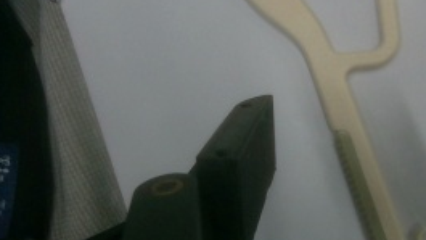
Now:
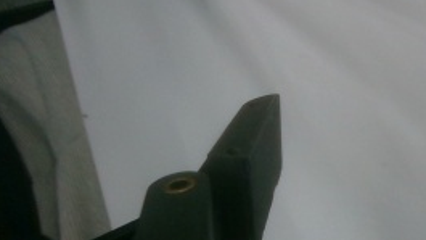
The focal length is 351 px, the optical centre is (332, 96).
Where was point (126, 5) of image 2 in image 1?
out of view
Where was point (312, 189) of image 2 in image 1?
[406, 45]
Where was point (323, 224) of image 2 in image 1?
[423, 104]
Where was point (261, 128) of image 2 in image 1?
on the gripper
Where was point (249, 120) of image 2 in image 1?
on the gripper
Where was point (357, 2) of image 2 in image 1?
out of view
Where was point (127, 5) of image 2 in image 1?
out of view
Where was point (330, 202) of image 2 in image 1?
out of view
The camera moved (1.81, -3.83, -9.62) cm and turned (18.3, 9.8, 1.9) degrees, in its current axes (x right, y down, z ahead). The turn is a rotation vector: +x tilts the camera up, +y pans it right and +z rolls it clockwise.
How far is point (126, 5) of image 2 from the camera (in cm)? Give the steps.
Same point in image 1: out of view, so can't triangulate
Estimated depth ≈ 28.4 cm
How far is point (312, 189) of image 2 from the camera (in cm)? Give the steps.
Same point in image 1: (406, 45)
Lens distortion: small
Corrected for the turn = (406, 45) rotated by (-18.3, -9.8, -1.9) degrees = (345, 157)
Parallax in x = 345 − 312 = 33 px
Pixels from centre = 345 − 332 = 13 px
Depth = (focal length × move right − pixels from centre × move ahead) / parallax = (351 × 1.81 − 13 × (-9.62)) / 33 = (635.31 − (-125.06)) / 33 = 760.37 / 33 = 23.0 cm
